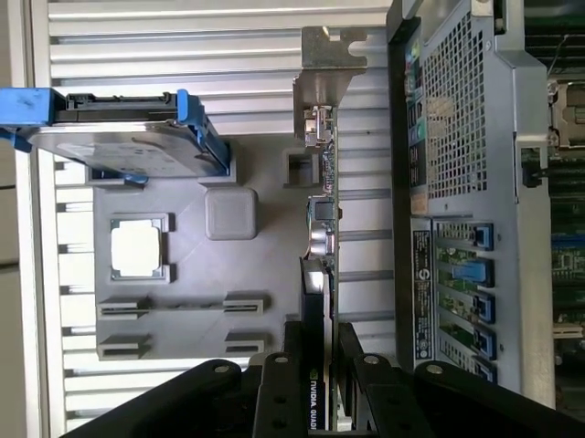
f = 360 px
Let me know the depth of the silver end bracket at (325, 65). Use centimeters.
13.5
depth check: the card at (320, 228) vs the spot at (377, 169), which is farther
spot at (377, 169)
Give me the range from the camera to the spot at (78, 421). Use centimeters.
34.4
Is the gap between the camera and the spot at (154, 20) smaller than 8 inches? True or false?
False
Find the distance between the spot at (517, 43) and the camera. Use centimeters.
19.1
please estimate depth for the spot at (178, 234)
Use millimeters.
335
